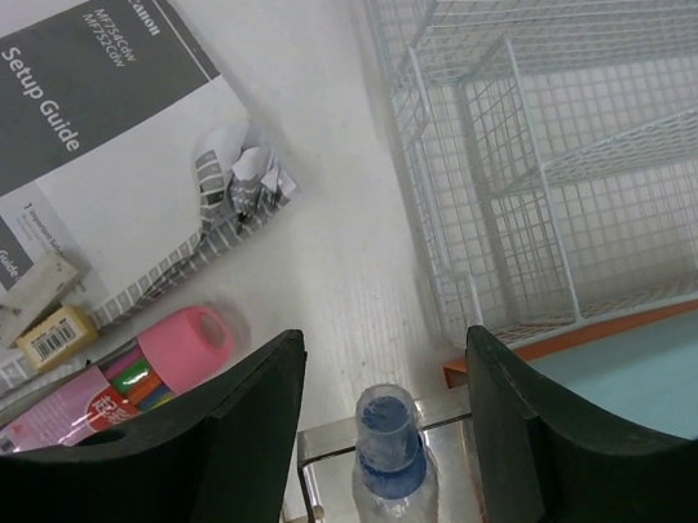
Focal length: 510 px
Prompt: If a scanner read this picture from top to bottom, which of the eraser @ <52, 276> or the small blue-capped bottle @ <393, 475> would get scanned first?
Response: The eraser.

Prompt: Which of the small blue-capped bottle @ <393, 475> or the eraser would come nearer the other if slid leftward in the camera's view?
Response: The small blue-capped bottle.

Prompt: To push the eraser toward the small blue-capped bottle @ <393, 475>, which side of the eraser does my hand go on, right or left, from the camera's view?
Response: Left.

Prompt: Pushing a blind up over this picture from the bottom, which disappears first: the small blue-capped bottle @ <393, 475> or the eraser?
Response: The small blue-capped bottle.

